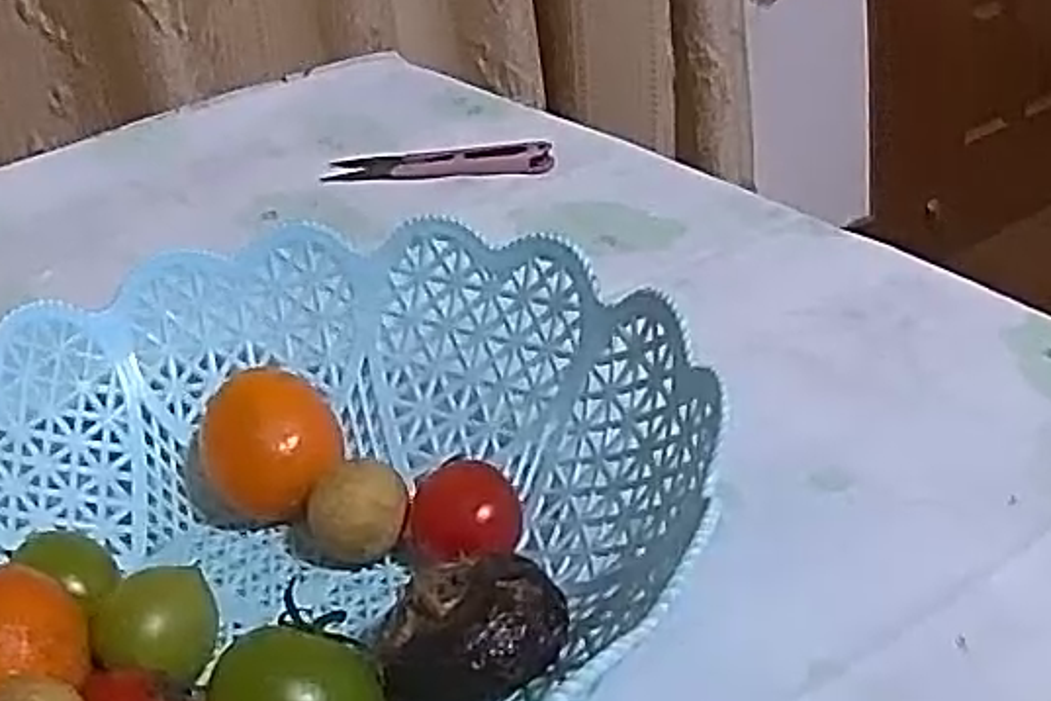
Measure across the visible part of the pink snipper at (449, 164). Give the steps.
Real size ≈ 10.2 cm
Opposite edges: (325, 175), (553, 155)
Size in the image = √((553 − 325)² + (175 − 155)²) = 229 px
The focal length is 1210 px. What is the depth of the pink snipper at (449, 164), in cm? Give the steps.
Distance = focal length × real size / size in the image = 1210 × 10.2 / 229 = 53.9 cm
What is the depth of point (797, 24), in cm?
146.5
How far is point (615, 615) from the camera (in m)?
0.229
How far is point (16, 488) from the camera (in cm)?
30.6
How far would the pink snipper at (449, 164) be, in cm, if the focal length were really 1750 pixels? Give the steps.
Distance = focal length × real size / size in the image = 1750 × 10.2 / 229 = 77.9 cm
